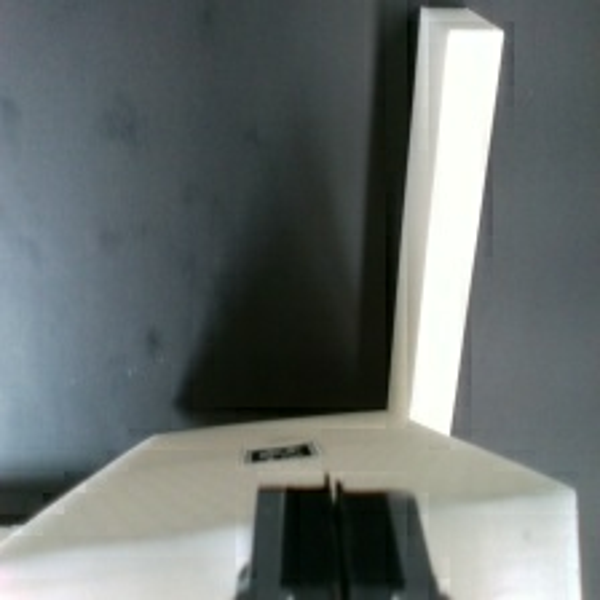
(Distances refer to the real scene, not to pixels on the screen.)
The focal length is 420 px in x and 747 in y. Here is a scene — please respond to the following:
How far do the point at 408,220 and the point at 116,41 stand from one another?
0.130 m

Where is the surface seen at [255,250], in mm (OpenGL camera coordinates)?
(-23, 12, -197)

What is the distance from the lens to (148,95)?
0.174 metres

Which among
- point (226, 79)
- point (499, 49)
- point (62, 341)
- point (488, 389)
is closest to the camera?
point (499, 49)

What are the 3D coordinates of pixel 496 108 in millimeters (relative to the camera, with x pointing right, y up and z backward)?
(86, 47, -190)

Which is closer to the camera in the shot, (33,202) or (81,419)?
(33,202)

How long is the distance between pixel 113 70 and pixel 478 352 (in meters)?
0.189

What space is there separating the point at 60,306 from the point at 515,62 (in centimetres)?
21.3

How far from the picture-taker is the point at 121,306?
0.651 feet

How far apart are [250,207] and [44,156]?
8.6 centimetres

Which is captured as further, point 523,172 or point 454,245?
point 523,172

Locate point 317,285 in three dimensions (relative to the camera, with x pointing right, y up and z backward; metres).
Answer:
(0.006, 0.003, -0.205)

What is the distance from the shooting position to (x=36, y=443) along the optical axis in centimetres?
21.4

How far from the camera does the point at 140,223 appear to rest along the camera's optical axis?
188 millimetres

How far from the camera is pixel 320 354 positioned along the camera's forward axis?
216 millimetres

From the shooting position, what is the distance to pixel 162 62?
171 mm

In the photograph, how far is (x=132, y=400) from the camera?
0.698ft

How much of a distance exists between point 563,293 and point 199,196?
185 millimetres

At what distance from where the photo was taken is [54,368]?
20.4 cm

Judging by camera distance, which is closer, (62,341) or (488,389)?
(62,341)

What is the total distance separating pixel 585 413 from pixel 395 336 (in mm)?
122

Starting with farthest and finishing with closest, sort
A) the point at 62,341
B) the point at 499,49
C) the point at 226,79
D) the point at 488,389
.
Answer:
1. the point at 488,389
2. the point at 62,341
3. the point at 226,79
4. the point at 499,49

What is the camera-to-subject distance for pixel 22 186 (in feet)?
0.589
